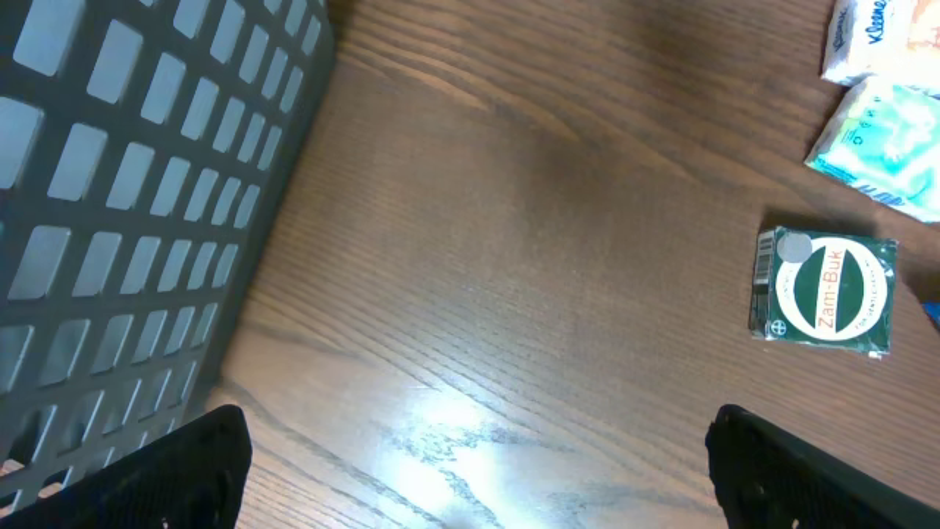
Estimate how far the green Zam-Buk box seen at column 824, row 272 sits to the left or right of the gripper tips. (Unit: centimetres) 19.1 to the right
Estimate how far the teal packet seen at column 876, row 149 sits to the left or right of the gripper tips. (Unit: centimetres) 21.6 to the right
how far forward along the gripper's axis is the green Zam-Buk box relative to the finger tips
(Unit: centimetres) Leave out the unit. 15.8
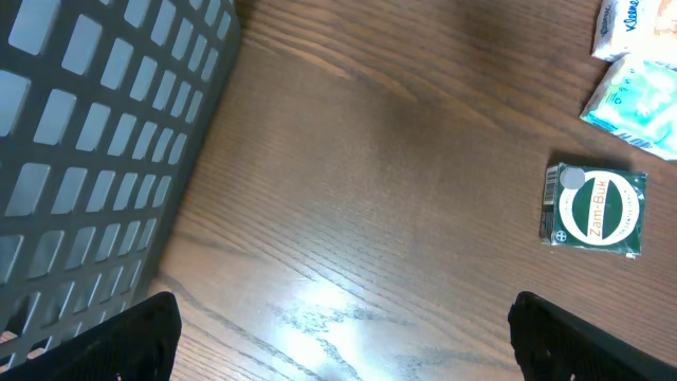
Estimate how far the teal packet seen at column 630, row 107 sits to the left or right of the gripper tips. (Unit: centimetres) 21.7 to the right
Estimate how far the green round-label Zam-Buk box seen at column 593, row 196 sits to the left or right of the gripper tips. (Unit: centimetres) 19.1 to the right
how far forward along the gripper's axis is the teal packet seen at column 630, row 107 relative to the finger tips
(Unit: centimetres) Leave out the unit. 18.5
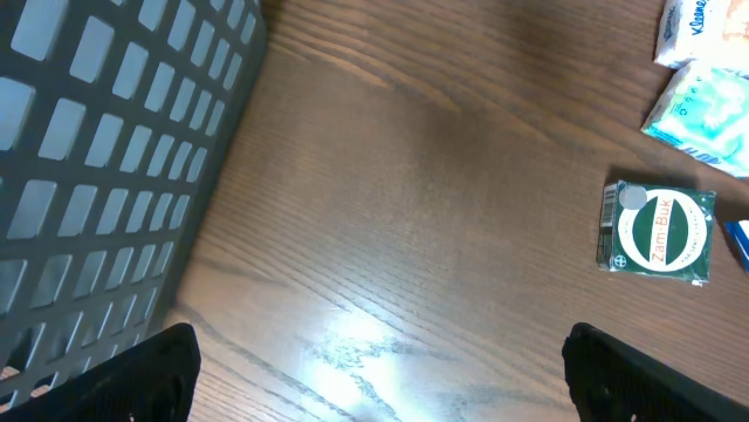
Estimate how far the green Zam-Buk box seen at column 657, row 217 sits to the left or right of the gripper tips. (Unit: centimetres) 19.1 to the right
Estimate how far the teal packet seen at column 698, row 121 sits to the left or right of the gripper tips. (Unit: centimetres) 21.6 to the right
how far forward along the gripper's axis is the teal packet seen at column 698, row 121 relative to the finger tips
(Unit: centimetres) Leave out the unit. 18.4
